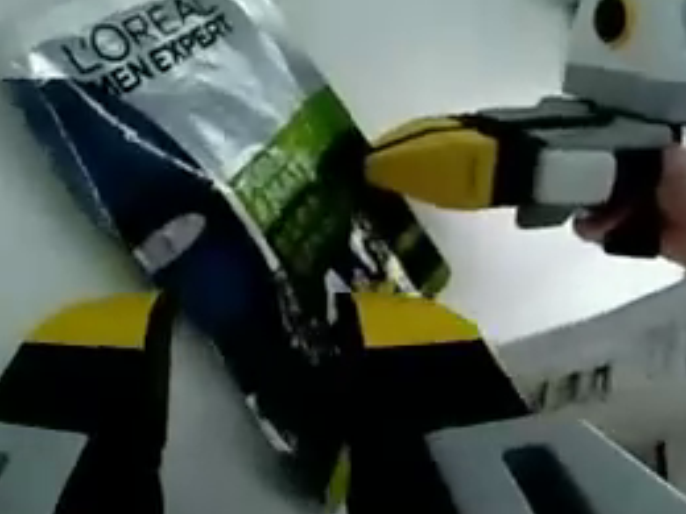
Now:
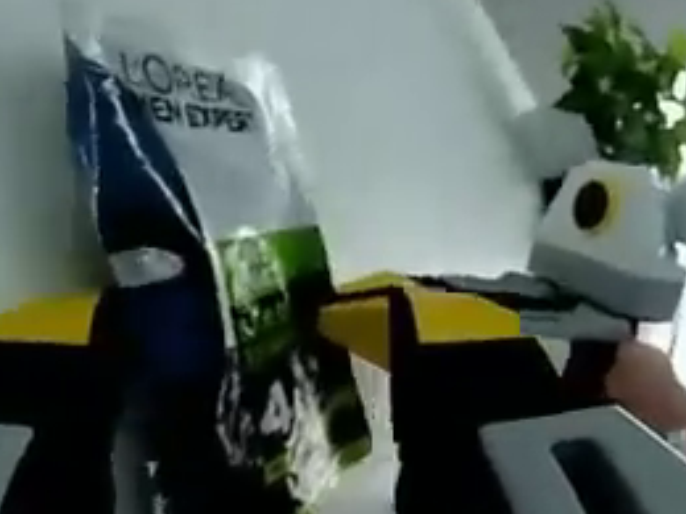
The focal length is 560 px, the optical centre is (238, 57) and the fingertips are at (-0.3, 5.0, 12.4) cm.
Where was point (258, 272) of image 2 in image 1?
[279, 179]
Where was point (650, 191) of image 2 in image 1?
out of view
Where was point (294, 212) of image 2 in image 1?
[298, 84]
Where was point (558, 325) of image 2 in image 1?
[599, 139]
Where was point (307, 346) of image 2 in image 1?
[359, 206]
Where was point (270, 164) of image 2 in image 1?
[258, 50]
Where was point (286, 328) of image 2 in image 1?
[328, 209]
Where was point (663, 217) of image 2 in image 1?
[684, 21]
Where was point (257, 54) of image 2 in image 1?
out of view
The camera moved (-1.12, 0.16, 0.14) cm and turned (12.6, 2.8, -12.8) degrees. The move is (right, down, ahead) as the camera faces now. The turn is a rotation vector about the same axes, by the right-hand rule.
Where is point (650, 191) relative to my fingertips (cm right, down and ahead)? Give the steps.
Same point in image 1: out of view, so can't triangulate
Depth ≈ 19.2 cm
Right of the camera ≈ 18.1 cm
Down from the camera ≈ 5.9 cm
From the fingertips = (right, down, depth) − fingertips = (18.1, 5.9, 19.2) − (-0.3, 5.0, 12.4) = (18.4, 0.9, 6.8) cm
Between the fingers? no
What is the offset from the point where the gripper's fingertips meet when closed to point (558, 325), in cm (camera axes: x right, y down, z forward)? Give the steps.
Same point in image 1: (599, 139)
Lens distortion: too large to triangulate
Depth ≈ 17.0 cm
Right of the camera ≈ 12.2 cm
Down from the camera ≈ 10.2 cm
From the fingertips = (right, down, depth) − fingertips = (12.2, 10.2, 17.0) − (-0.3, 5.0, 12.4) = (12.5, 5.2, 4.6) cm
Between the fingers? no
